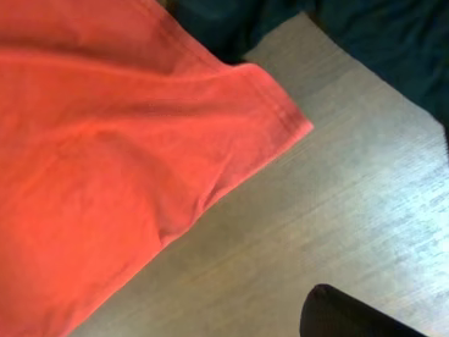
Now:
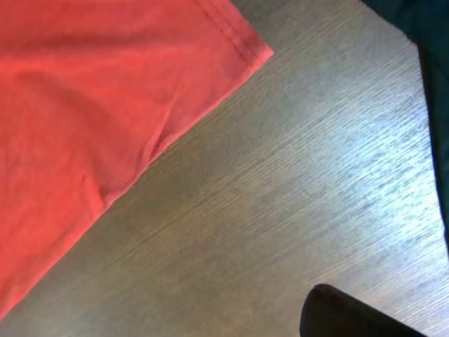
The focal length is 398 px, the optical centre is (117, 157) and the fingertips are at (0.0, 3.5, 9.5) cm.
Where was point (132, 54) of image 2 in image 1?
[193, 121]
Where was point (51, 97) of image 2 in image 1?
[123, 152]
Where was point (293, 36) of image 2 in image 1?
[331, 112]
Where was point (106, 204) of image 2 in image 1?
[163, 244]
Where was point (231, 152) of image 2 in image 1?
[275, 206]
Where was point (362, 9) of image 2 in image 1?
[393, 93]
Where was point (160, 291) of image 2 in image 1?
[205, 324]
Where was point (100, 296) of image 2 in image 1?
[152, 324]
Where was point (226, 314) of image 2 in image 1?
out of view
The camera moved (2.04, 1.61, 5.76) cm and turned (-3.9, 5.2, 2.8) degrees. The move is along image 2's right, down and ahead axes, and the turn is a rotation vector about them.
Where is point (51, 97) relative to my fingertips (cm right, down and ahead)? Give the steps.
In image 1: (123, 152)
Lens distortion: small
With the camera's turn undone = (123, 152) rotated by (3.9, -5.2, -2.8) degrees = (86, 125)
Parallax in x = 86 - 51 = 35 px
Pixels from centre = 86 - 117 = -31 px
Depth = (focal length * move right - pixels from centre * move ahead) / parallax = (398 * 2.04 - (-31) * 5.76) / 35 = (811.92 - (-178.56)) / 35 = 990.48 / 35 = 28.3 cm
Right of the camera = (x - centre x) * depth / focal length = (51 - 117) * 28.3 / 398 = -4.7 cm
Down from the camera = (y - centre y) * depth / focal length = (97 - 157) * 28.3 / 398 = -4.3 cm
From the fingertips = (right, down, depth) - fingertips = (-4.7, -4.3, 28.3) - (0.0, 3.5, 9.5) = (-4.7, -7.8, 18.8) cm
If I closed now, would that point be between the fingertips? no
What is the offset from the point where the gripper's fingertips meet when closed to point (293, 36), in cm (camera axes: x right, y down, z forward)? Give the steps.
In image 1: (331, 112)
Lens distortion: small
With the camera's turn undone = (331, 112) rotated by (3.9, -5.2, -2.8) degrees = (285, 78)
Parallax in y = 78 - 36 = 42 px
Pixels from centre = 78 - 157 = -79 px
Depth = (focal length * move down - pixels from centre * move ahead) / parallax = (398 * 1.61 - (-79) * 5.76) / 42 = (640.78 - (-455.04)) / 42 = 1095.82 / 42 = 26.1 cm
Right of the camera ~ 11.7 cm
Down from the camera ~ -8.1 cm
From the fingertips = (right, down, depth) - fingertips = (11.7, -8.1, 26.1) - (0.0, 3.5, 9.5) = (11.7, -11.6, 16.6) cm
If I closed now, would that point be between the fingertips? no
